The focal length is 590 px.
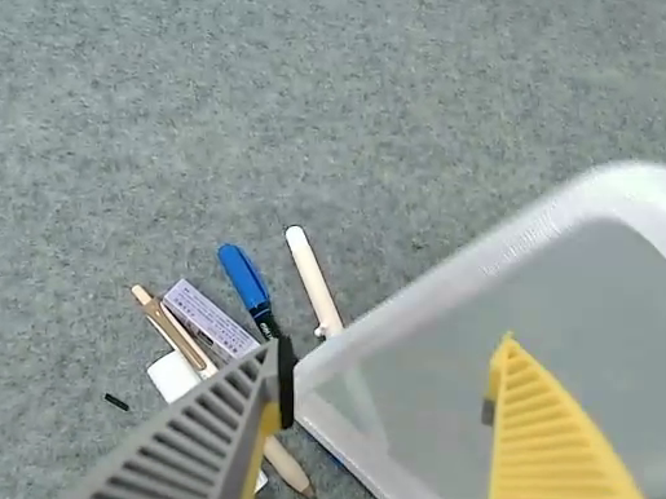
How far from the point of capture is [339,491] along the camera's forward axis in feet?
1.032

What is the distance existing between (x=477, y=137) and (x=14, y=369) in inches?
13.50

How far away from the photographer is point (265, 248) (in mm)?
354

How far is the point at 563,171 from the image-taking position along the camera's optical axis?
46.7cm

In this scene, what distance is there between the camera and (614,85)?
532 millimetres

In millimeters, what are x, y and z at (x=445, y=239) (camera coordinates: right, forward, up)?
(76, 402, 7)

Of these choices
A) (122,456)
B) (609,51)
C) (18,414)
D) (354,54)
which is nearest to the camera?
(122,456)

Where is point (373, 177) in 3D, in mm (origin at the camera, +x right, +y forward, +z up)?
(27, 402, 49)

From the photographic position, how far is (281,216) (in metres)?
0.367

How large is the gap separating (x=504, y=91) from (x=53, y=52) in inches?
13.05

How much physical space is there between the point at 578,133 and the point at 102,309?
0.392m

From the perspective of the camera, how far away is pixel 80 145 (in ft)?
1.117

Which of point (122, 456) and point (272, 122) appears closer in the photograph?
point (122, 456)

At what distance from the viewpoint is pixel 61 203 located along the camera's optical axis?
324 mm

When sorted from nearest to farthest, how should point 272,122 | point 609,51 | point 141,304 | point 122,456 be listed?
point 122,456, point 141,304, point 272,122, point 609,51

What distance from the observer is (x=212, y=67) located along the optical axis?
39.2 centimetres

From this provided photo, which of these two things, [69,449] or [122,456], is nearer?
[122,456]

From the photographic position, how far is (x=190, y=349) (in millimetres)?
304

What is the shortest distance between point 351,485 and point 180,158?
21.5 cm

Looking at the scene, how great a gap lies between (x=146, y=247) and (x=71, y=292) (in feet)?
0.152

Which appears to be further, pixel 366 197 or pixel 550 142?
pixel 550 142

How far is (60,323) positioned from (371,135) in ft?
0.773

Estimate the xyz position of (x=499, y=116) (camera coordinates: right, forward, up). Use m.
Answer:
(0.130, 0.466, 0.104)
